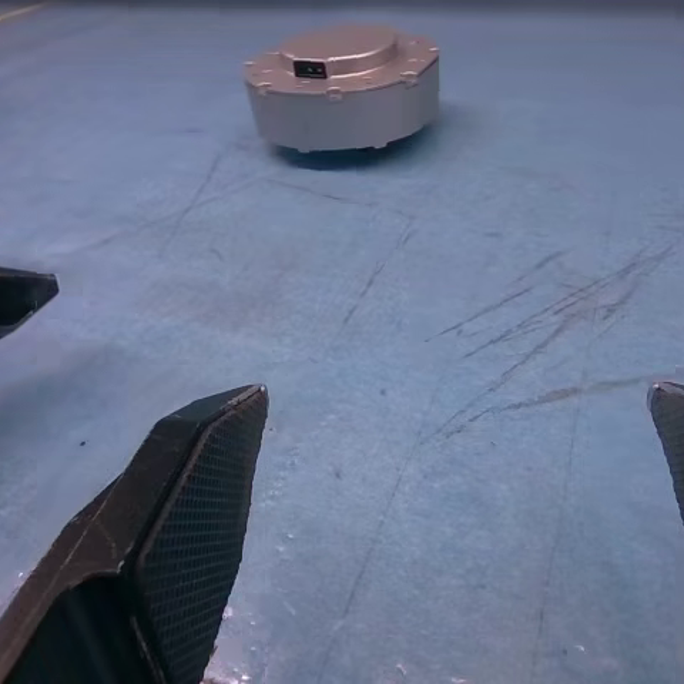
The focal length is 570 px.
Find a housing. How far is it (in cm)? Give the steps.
Position in the image: (341, 107)
Opposite edges: (249, 91), (438, 83)
Apparent span = √((438 − 249)² + (91 − 83)²) = 189 px
True span ≈ 9.1 cm
Distance = focal length × true span ÷ apparent span = 570 × 9.1 ÷ 189 = 27.4 cm
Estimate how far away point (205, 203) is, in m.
0.253
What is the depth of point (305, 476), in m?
0.144
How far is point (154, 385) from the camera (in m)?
0.169
